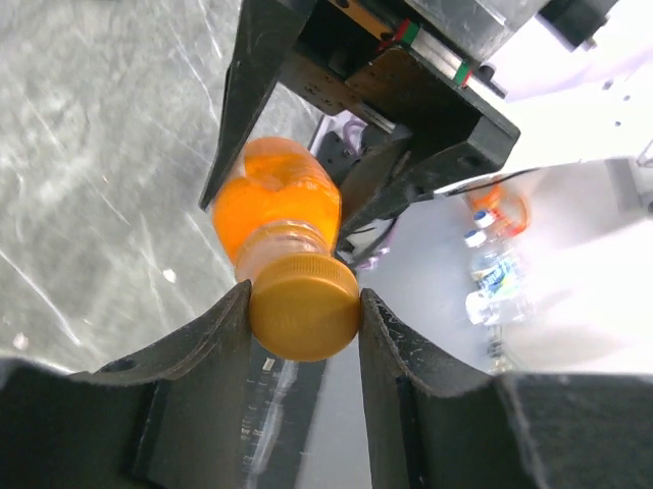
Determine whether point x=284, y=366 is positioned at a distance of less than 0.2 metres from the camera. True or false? False
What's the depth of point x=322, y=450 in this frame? ~39.0 centimetres
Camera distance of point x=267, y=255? ~14.4 centimetres
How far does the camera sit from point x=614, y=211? ~82.7 centimetres
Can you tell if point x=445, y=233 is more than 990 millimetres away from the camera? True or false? False
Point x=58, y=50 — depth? ~29.9 centimetres
